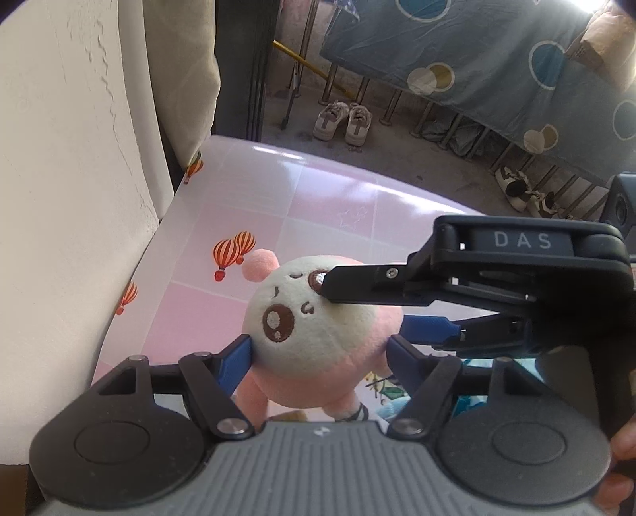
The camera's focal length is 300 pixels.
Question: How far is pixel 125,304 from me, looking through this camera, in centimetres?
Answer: About 24.8 cm

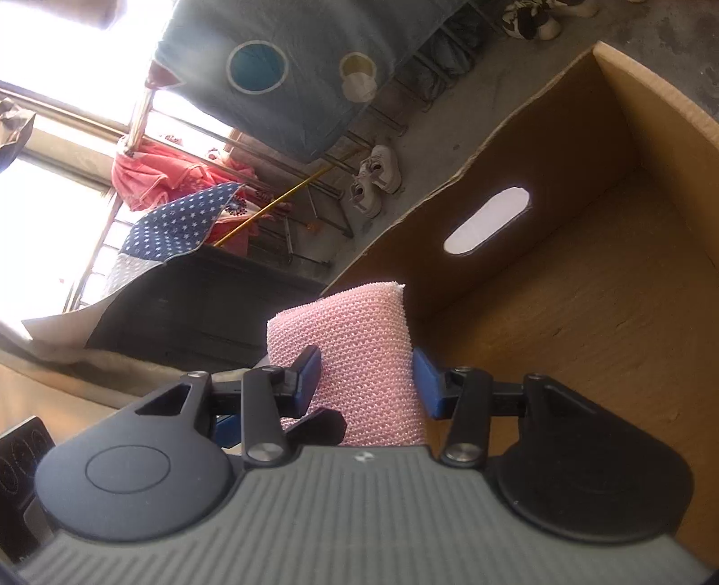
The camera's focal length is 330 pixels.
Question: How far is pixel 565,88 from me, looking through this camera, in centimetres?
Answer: About 14.6 cm

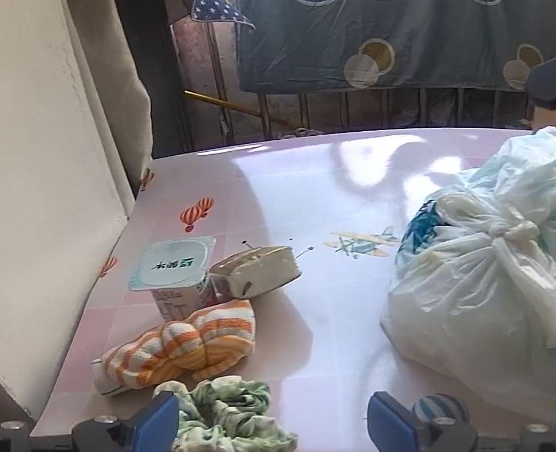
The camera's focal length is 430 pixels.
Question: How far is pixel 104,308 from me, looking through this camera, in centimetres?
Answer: About 38.9 cm

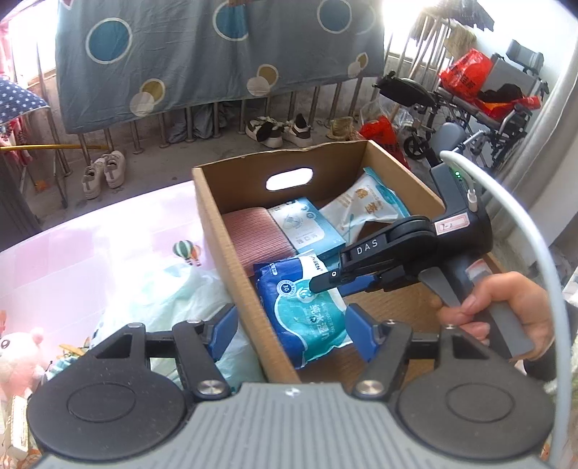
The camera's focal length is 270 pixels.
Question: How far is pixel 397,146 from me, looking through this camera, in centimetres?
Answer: About 135.0 cm

